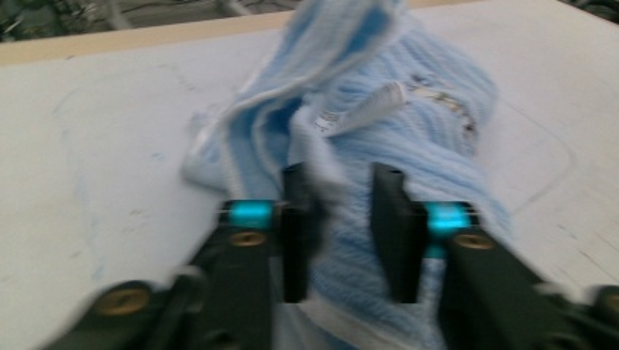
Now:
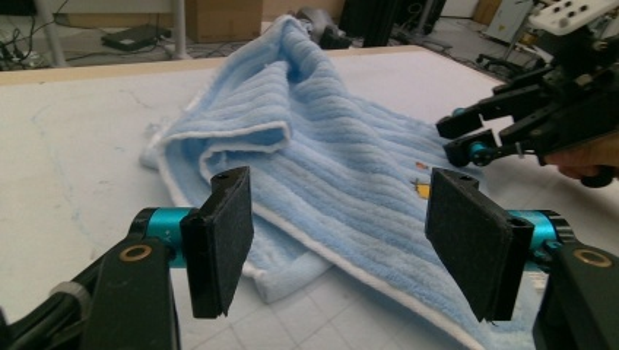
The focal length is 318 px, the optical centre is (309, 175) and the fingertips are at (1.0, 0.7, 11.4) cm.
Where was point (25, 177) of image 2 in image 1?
[40, 201]
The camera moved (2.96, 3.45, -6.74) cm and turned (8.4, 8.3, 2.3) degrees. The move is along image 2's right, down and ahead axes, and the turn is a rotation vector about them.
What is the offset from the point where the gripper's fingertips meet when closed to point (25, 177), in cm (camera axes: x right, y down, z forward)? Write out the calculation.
Same point in image 1: (40, 201)
Lens distortion: small
With the camera's turn undone = (40, 201) rotated by (-8.4, -8.3, -2.3) degrees = (-58, 271)
Shift in y = 271 - 177 = 94 px
Pixels from centre = 271 - 175 = 96 px
Depth = (focal length × move down - pixels from centre × move ahead) / shift = (318 × 3.45 - 96 × (-6.74)) / 94 = (1097.1 - (-647.04)) / 94 = 1744.14 / 94 = 18.6 cm
Right of the camera ≈ -16.8 cm
Down from the camera ≈ 0.1 cm
Offset = (right, down, depth) - fingertips = (-16.8, 0.1, 18.6) - (1.0, 0.7, 11.4) = (-17.8, -0.6, 7.2) cm
Would closing now pinch that exact spot? no
